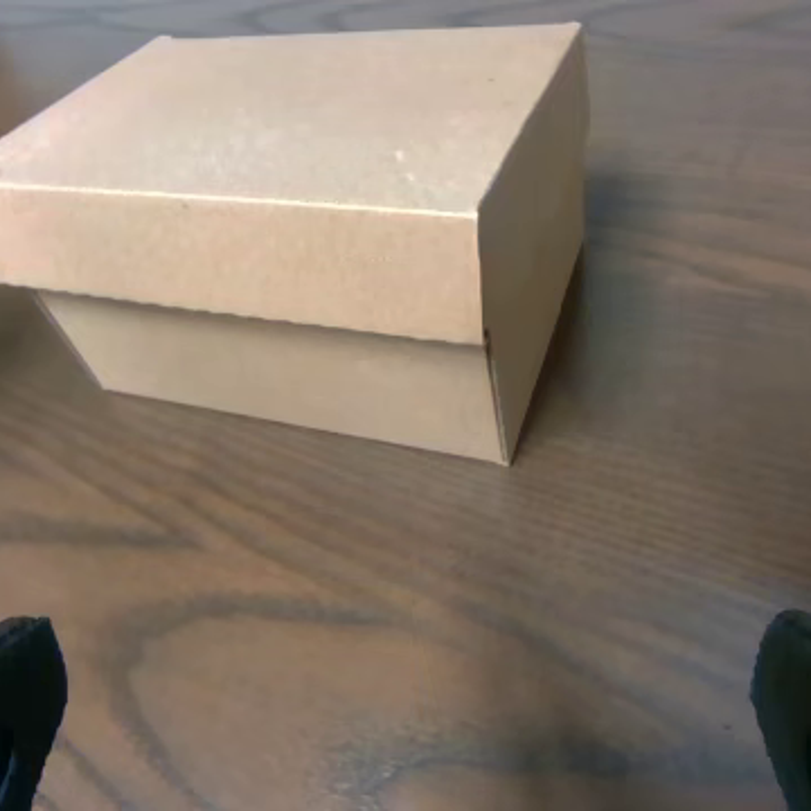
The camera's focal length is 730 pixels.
In this wrist-cam shot, is the box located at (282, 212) on the left or the right side of the fingers? Tell me briefly. -> From what I can see, left.
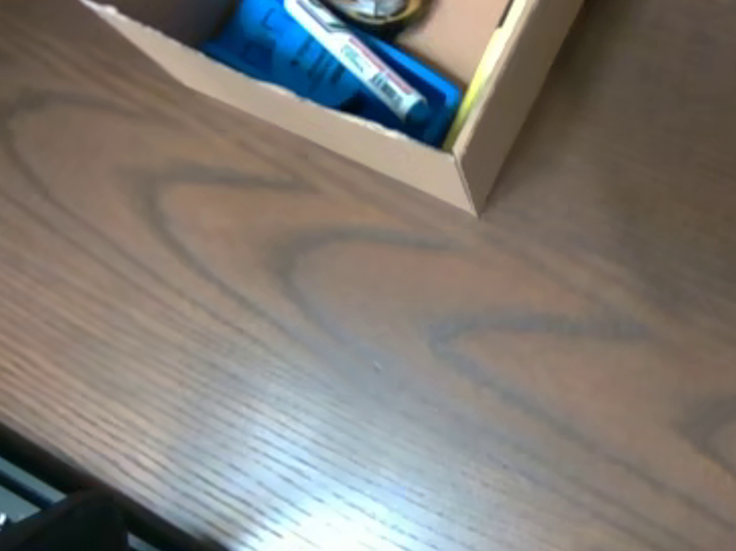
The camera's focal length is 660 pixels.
In this wrist-cam shot, is the blue marker on the left or the right side of the fingers? Tell me briefly. -> From what I can see, left.
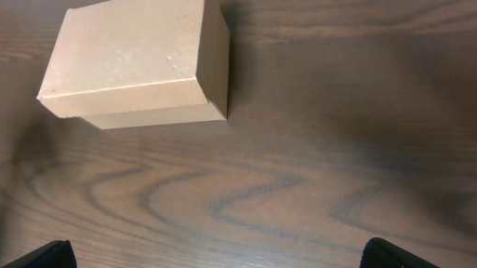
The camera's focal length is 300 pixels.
In this wrist-cam shot, is the box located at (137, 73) on the left or the right side of the fingers? Tell me briefly. -> From what I can see, left.
